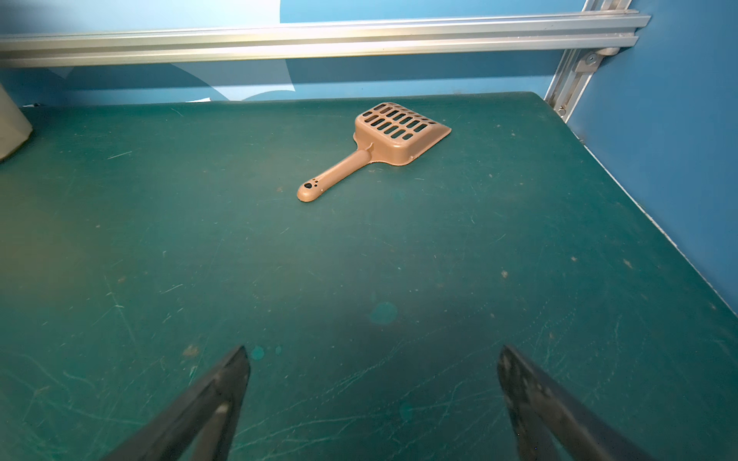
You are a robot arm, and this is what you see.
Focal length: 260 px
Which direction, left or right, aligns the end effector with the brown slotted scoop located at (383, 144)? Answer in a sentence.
It's right for the brown slotted scoop located at (383, 144).
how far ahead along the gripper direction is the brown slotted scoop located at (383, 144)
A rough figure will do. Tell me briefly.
Estimated 9 in.
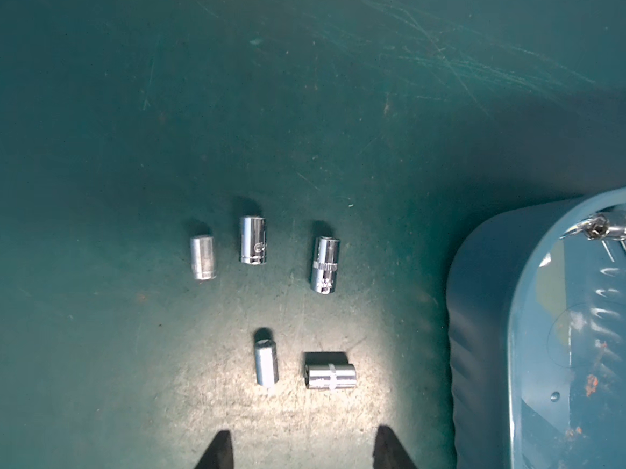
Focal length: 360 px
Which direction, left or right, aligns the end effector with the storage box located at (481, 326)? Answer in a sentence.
It's right for the storage box located at (481, 326).
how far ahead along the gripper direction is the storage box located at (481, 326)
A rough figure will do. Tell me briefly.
Estimated 2 in.
